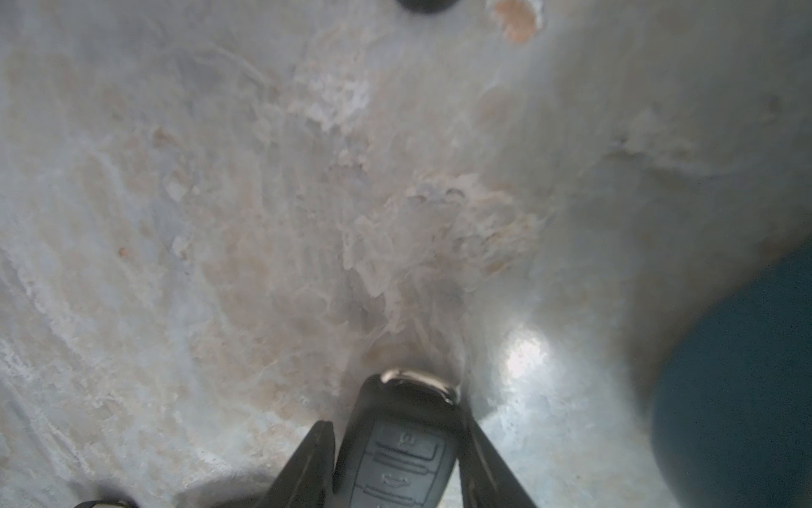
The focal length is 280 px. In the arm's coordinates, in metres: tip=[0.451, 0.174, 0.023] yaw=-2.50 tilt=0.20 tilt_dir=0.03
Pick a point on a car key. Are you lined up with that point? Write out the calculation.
Car key: pixel (399, 450)
Where the gripper would land: (395, 431)
Error right in the image ≈ 0.003 m
Error up in the image ≈ 0.007 m, ignoring height (the point only appears below the landing spot because of the viewpoint)
Image right, in the arm's axes = (cos(yaw), sin(yaw)) = (cos(-2.50), sin(-2.50)) = (-0.801, -0.598)
Image up, in the arm's axes = (-sin(yaw), cos(yaw)) = (0.598, -0.801)
Move = error right · image right + error up · image up = 0.003 · (-0.801, -0.598) + 0.007 · (0.598, -0.801) = (0.002, -0.007) m
Goal = tip + move = (0.451, 0.174) + (0.002, -0.007) = (0.453, 0.167) m
Distance to move = √(0.002² + (-0.007)²) = 0.007 m
Lined up (within 0.02 m)? 0.007 < 0.02, so yes
